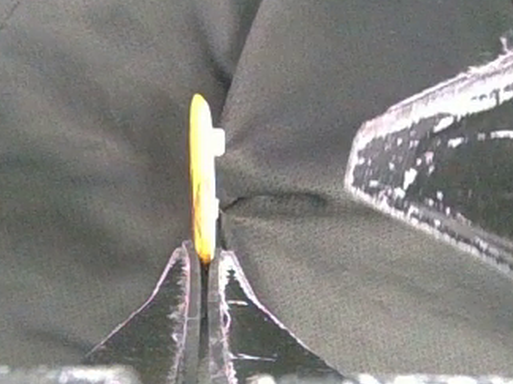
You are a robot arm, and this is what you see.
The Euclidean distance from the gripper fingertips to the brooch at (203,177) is 2.6 cm.
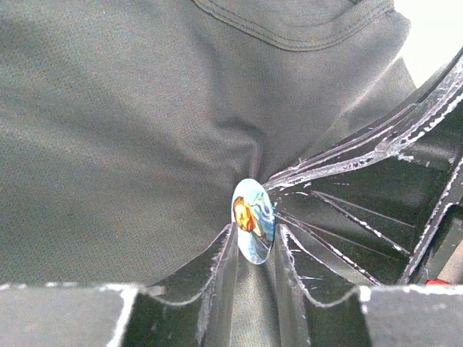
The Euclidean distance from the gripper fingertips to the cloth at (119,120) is 8.2 cm.
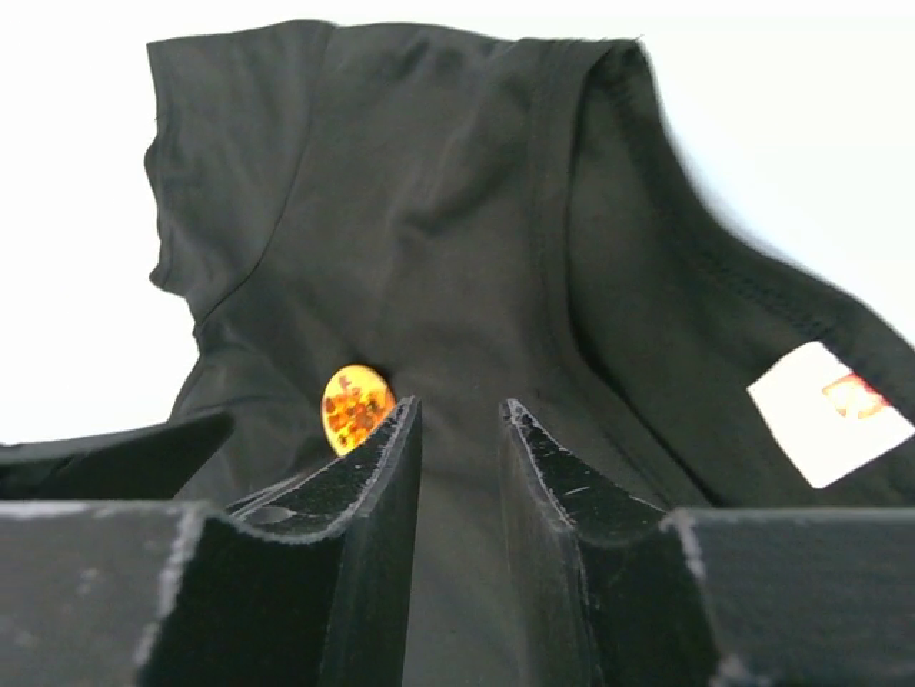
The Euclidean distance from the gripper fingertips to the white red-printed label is 9.8 cm.
